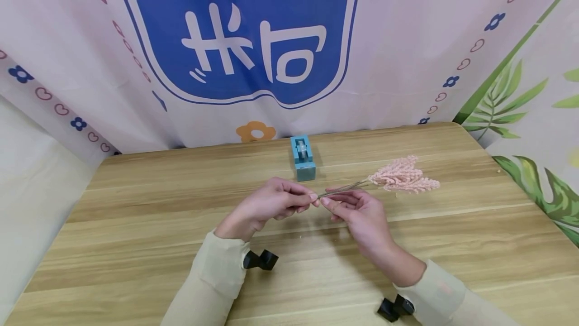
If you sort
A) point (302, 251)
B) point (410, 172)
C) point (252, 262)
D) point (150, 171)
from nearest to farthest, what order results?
point (252, 262), point (410, 172), point (302, 251), point (150, 171)

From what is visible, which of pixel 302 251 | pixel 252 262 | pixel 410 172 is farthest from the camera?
pixel 302 251

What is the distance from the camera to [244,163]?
1.832 feet

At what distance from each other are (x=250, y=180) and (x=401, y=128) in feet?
1.488

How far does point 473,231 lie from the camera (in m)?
0.427

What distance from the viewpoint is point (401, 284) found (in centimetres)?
31.2

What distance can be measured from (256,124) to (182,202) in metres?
0.270

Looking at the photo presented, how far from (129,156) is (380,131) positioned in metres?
0.702

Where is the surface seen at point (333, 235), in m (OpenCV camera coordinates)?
(0.073, 0.159, 0.432)

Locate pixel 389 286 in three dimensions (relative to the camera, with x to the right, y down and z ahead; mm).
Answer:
(159, 232, 370)

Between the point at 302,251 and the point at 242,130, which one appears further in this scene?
the point at 242,130

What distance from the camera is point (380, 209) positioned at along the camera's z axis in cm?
34.7

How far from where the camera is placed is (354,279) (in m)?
0.380

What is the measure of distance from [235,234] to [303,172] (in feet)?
0.729

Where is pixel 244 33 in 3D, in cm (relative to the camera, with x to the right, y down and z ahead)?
(-9.2, -25.4, 38.3)

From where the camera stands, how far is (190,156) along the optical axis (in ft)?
1.904

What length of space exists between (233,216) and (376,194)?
326mm

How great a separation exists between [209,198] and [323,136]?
1.152 feet

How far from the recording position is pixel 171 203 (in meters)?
0.486

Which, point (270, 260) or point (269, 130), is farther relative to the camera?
point (269, 130)

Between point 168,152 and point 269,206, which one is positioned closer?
point 269,206

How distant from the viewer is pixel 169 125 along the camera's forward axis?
0.541 m

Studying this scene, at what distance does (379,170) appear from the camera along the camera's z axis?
1.193 feet
